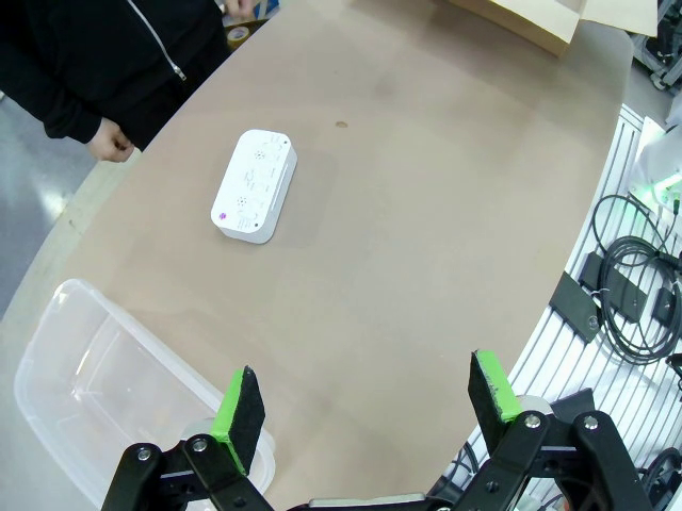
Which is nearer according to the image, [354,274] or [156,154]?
[354,274]

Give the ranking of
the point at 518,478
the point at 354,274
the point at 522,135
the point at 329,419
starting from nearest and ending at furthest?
the point at 518,478 < the point at 329,419 < the point at 354,274 < the point at 522,135

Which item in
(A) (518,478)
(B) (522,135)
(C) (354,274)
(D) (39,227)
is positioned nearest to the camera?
(A) (518,478)

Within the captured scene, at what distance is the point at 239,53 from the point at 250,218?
32.3cm

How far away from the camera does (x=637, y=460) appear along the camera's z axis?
1.602ft

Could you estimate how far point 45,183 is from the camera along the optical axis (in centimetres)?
158.6

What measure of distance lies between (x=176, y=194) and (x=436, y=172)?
356mm

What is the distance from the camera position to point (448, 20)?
0.551 metres

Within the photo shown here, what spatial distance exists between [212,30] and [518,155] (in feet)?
1.940

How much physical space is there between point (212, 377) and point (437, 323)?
280 millimetres

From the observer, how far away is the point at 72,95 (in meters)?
0.522

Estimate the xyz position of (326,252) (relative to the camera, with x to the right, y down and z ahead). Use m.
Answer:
(-0.016, -0.009, 0.469)

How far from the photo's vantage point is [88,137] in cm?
58.7

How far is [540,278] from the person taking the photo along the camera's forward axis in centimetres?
44.4

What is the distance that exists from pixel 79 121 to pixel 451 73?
635 mm

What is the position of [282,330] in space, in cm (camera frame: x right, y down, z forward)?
(-6.8, 8.4, 45.1)

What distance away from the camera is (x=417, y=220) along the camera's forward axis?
47.1 centimetres

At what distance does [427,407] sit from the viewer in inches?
16.48

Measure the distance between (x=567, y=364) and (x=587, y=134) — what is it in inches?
14.68

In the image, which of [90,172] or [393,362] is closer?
[393,362]

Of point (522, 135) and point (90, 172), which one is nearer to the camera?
point (522, 135)

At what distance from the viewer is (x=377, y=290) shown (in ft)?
1.491

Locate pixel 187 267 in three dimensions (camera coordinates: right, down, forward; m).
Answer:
(-0.199, 0.010, 0.477)
